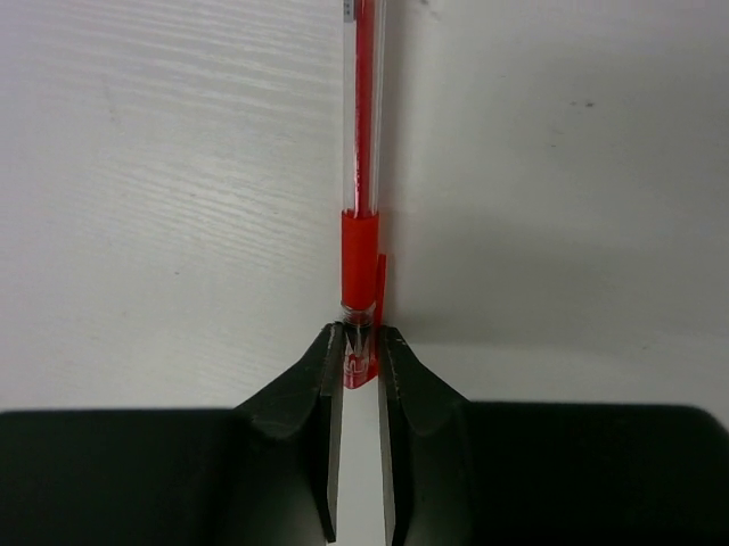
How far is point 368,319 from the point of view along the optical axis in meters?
0.144

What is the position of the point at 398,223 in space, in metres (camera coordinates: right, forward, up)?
(0.011, 0.130, 0.014)

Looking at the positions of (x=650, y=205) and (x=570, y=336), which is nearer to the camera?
(x=650, y=205)

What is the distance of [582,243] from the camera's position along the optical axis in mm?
123

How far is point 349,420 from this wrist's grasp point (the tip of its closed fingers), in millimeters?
49

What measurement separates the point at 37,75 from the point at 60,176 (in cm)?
3.1

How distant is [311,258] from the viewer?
5.61 inches

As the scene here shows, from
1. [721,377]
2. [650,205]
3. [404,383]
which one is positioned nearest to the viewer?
[404,383]

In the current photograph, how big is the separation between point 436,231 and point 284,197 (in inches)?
1.81

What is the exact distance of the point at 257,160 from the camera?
0.422ft

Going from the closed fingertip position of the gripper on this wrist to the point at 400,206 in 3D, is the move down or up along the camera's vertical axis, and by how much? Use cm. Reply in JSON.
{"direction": "up", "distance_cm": 3.9}

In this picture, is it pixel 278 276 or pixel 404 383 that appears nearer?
pixel 404 383

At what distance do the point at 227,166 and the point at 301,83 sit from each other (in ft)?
0.112

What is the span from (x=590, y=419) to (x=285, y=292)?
0.127m

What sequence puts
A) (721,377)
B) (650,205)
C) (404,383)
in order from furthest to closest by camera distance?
(721,377)
(650,205)
(404,383)

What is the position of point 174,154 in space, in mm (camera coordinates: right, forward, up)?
(-55, 133, 35)

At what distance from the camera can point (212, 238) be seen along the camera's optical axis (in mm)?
146

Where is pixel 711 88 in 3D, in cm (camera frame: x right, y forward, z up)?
(7.8, 9.8, 4.1)

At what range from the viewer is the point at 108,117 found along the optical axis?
131 millimetres

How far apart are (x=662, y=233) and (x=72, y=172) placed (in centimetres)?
17.6

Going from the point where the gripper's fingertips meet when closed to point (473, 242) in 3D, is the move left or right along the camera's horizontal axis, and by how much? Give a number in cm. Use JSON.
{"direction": "right", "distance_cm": 3.2}

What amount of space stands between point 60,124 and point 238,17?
0.069 meters

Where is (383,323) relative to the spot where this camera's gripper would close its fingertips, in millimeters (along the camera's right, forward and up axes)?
(8, 1, 3)

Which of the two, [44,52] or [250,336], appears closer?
[44,52]

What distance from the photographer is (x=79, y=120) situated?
13.3cm

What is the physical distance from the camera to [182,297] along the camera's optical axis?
0.533 feet

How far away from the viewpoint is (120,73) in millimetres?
123
